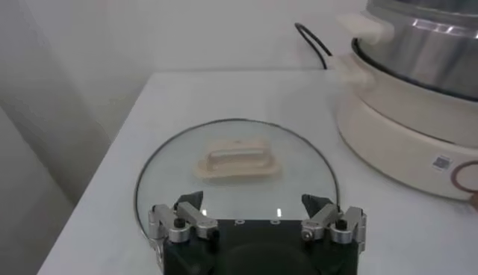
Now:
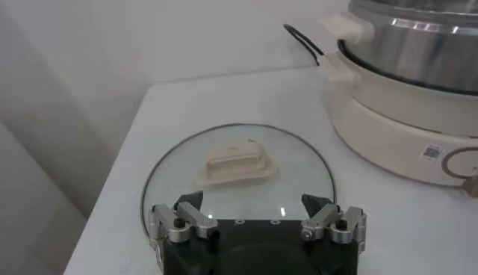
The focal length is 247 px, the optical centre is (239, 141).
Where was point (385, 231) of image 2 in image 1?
[388, 239]
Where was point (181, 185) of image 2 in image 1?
[180, 177]
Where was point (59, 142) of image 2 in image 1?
[52, 124]
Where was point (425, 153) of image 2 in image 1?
[434, 163]
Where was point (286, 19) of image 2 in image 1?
[297, 19]
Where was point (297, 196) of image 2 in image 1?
[298, 197]
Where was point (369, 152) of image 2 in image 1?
[375, 158]
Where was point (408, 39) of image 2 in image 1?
[428, 42]
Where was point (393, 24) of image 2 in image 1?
[414, 25]
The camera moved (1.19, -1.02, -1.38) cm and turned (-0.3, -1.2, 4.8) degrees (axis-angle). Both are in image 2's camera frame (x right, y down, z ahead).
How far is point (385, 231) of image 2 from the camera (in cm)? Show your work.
Match in image 1: (388, 239)
Lens distortion: small
Without the rotation = (388, 239) rotated by (0.3, 1.2, -4.8) degrees = (403, 226)
Parallax in x = 403 - 385 = 18 px
Pixels from centre = 403 - 239 = 164 px
Depth = (focal length · move right - pixels from centre · move ahead) / parallax = (247 · 1.19 - 164 · (-1.38)) / 18 = (293.93 - (-226.32)) / 18 = 520.25 / 18 = 28.9 cm
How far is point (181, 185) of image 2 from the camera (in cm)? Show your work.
Match in image 1: (180, 177)
Lens distortion: small
Without the rotation = (180, 177) rotated by (0.3, 1.2, -4.8) degrees = (189, 180)
Parallax in x = 189 - 181 = 8 px, too small to triangulate
Depth by eye ≈ 36.5 cm
